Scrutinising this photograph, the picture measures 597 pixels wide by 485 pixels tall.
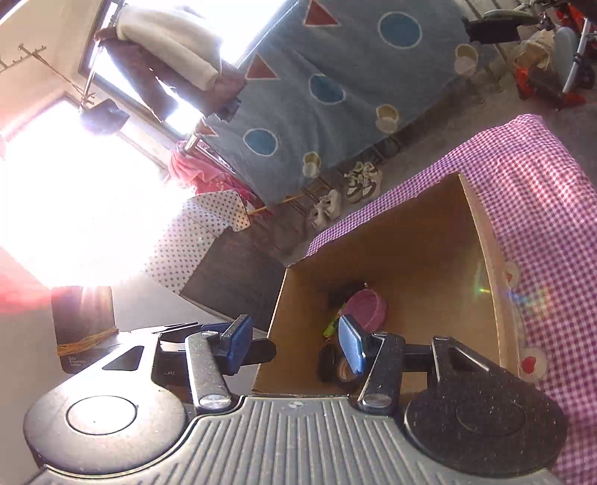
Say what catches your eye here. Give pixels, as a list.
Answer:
- dark upright rectangular block (83, 328)

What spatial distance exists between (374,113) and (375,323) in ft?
4.32

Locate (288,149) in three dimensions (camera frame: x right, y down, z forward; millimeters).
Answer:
(-42, -637, 1613)

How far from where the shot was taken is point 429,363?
0.255ft

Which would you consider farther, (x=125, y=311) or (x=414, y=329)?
(x=125, y=311)

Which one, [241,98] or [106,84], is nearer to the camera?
[241,98]

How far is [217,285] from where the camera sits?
1262 millimetres

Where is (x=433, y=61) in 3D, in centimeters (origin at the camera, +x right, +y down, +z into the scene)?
(67.3, -94.5, 99.5)

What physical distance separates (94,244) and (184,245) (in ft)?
1.40

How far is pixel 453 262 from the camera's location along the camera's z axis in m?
0.32

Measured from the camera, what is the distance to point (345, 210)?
161.5 cm

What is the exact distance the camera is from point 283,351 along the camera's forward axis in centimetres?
37.9

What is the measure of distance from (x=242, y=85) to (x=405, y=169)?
0.94 meters

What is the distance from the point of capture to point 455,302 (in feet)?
0.96

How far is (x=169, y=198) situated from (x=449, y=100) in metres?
1.90

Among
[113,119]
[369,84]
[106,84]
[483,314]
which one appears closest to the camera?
[483,314]

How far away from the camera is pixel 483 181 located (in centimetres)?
34.0

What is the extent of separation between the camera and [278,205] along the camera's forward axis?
2.01 meters
